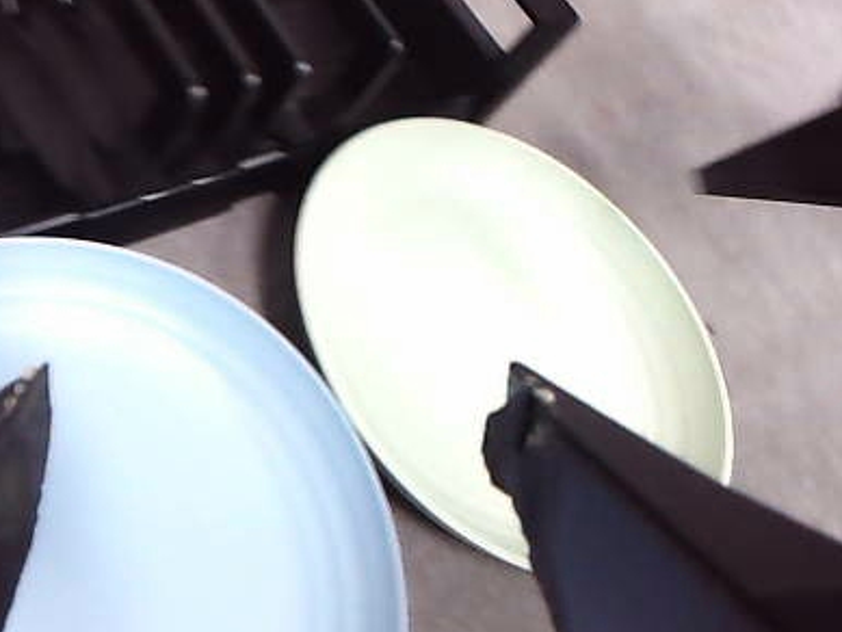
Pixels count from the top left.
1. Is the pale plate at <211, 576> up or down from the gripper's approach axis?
down
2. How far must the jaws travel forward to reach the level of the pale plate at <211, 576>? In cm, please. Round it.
12 centimeters
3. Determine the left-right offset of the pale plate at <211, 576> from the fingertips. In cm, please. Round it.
2 centimeters to the left
